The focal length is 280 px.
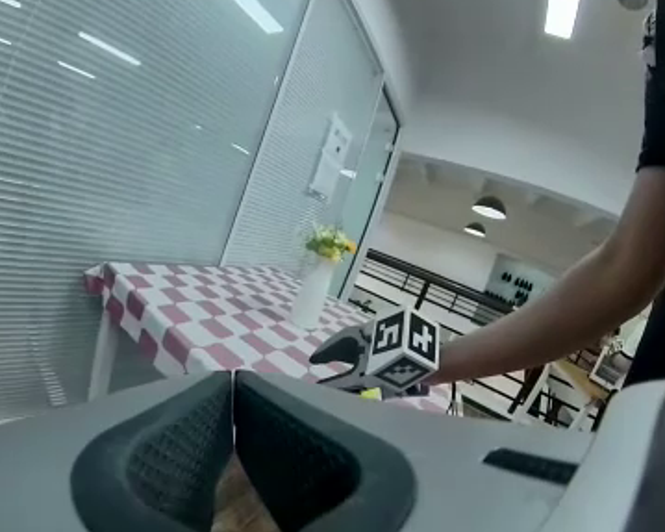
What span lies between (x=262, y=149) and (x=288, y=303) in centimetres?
69.4

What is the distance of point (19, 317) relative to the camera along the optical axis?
47.9 cm

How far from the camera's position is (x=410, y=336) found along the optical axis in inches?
14.29

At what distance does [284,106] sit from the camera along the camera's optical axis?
1200 mm

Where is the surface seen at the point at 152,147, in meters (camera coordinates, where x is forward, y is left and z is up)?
(0.706, 0.551, 0.379)

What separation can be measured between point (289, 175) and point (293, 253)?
53.9cm

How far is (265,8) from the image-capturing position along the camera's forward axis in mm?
871

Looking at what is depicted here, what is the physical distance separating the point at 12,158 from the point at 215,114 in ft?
2.312

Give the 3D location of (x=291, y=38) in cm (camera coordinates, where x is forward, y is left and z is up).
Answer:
(107.1, 12.0, 106.3)

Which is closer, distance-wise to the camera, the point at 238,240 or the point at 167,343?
the point at 167,343

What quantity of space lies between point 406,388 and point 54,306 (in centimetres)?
94.6

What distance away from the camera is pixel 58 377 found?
25.56 inches

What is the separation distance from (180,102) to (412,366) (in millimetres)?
954

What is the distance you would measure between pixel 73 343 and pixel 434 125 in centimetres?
361.5

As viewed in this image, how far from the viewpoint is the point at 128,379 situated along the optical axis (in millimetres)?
963

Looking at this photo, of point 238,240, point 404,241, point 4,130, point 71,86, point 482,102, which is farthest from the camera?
point 404,241

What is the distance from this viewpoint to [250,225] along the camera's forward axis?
1305 millimetres

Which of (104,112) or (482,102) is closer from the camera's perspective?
(104,112)

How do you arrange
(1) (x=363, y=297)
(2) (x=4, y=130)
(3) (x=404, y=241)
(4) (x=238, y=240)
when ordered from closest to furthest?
(2) (x=4, y=130) → (4) (x=238, y=240) → (1) (x=363, y=297) → (3) (x=404, y=241)

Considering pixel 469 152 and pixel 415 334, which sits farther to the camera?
pixel 469 152

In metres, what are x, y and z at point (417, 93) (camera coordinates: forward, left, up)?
(3.075, -1.117, 1.974)

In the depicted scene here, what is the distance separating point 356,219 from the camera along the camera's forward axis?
275.8 centimetres

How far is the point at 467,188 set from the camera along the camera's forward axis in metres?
5.045
